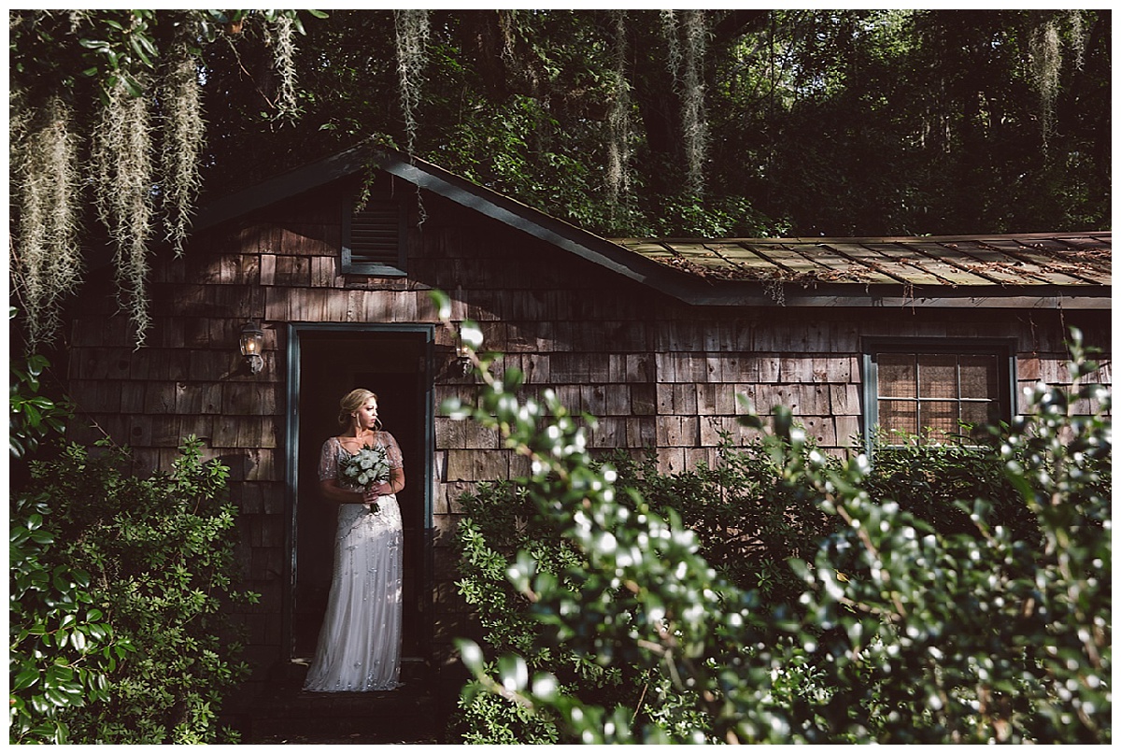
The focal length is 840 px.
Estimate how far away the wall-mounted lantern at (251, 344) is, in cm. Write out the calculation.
Endpoints: (251, 320), (251, 373)
True size ≈ 32.7 cm
Size in the image = 373 − 320 = 53 px
Depth = focal length × true size ÷ size in the image = 840 × 32.7 ÷ 53 = 518.3 cm
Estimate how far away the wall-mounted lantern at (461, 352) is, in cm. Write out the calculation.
Endpoints: (462, 321), (461, 377)
True size ≈ 35.7 cm
Size in the image = √((462 − 461)² + (377 − 321)²) = 56 px
Depth = focal length × true size ÷ size in the image = 840 × 35.7 ÷ 56 = 535.5 cm
